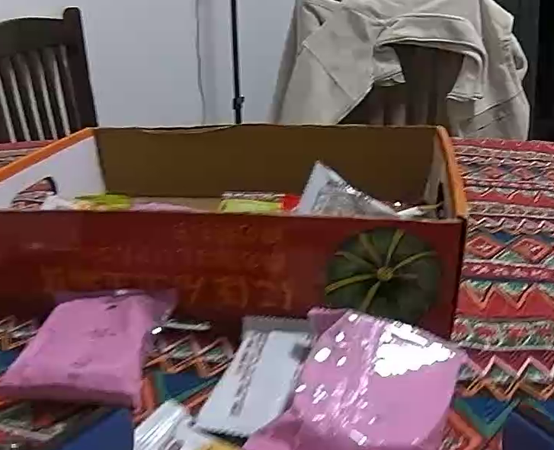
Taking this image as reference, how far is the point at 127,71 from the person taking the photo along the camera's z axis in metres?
1.52

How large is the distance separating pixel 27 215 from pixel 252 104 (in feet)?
5.62

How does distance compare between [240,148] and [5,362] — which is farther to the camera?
[240,148]

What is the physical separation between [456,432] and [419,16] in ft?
3.64

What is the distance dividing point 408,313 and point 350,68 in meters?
1.01

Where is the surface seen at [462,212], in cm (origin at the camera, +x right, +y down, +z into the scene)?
(8.8, -0.7, 26.1)

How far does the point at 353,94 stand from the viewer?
1.22m

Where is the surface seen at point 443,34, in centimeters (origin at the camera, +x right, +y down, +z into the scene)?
(35.2, -41.8, 114.2)

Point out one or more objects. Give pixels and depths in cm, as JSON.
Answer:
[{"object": "shiny pink packet", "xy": [364, 403], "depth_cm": 20.7}, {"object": "beige jacket", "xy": [388, 56], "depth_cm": 120.0}, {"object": "open orange cardboard box", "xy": [196, 267], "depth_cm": 29.2}]

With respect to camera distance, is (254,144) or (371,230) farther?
(254,144)

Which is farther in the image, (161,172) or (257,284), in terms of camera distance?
(161,172)

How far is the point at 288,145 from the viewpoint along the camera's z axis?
0.49 m

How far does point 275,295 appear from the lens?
289 mm

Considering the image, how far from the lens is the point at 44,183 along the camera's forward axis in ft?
1.48

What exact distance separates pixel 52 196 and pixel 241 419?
31.2cm

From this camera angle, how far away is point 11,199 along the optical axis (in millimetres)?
406

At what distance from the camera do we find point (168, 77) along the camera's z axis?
174.2cm

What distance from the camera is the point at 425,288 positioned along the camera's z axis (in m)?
0.27
